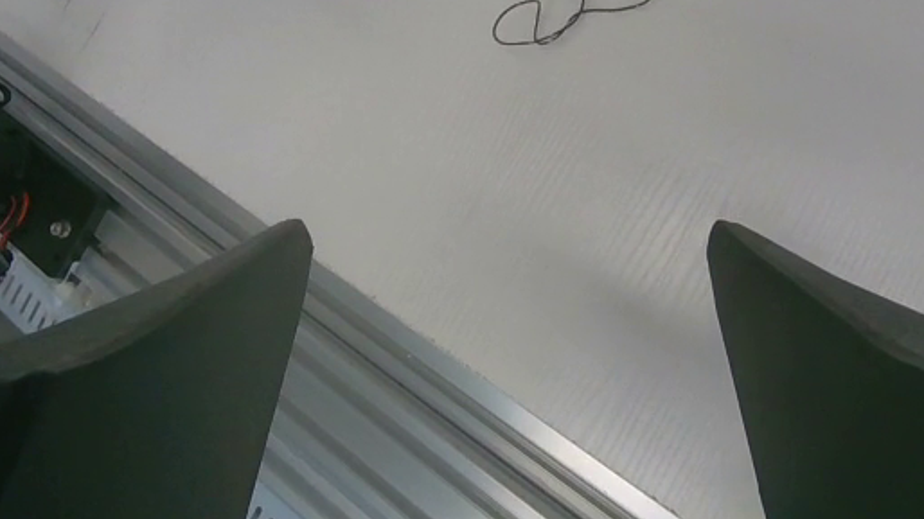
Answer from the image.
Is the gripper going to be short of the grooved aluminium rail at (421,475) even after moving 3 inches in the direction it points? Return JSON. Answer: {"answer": false}
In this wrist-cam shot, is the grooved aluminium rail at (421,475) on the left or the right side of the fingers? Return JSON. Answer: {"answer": "left"}
